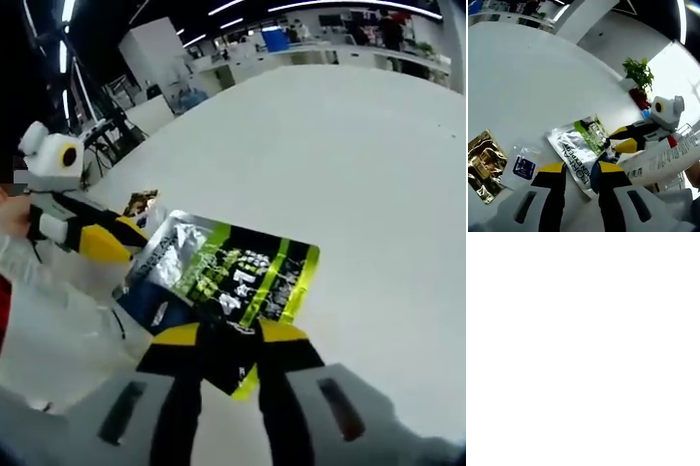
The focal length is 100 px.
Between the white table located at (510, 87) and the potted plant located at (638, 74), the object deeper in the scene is the potted plant.
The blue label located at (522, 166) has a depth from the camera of 8.9 centimetres.
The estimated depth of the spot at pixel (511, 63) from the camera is 16.7 centimetres.
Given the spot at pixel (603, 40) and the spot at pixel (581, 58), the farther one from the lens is the spot at pixel (603, 40).
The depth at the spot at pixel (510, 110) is 11.7 centimetres.
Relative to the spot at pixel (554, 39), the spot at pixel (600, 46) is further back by 170.7 centimetres.
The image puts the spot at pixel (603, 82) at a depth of 48.9 centimetres.
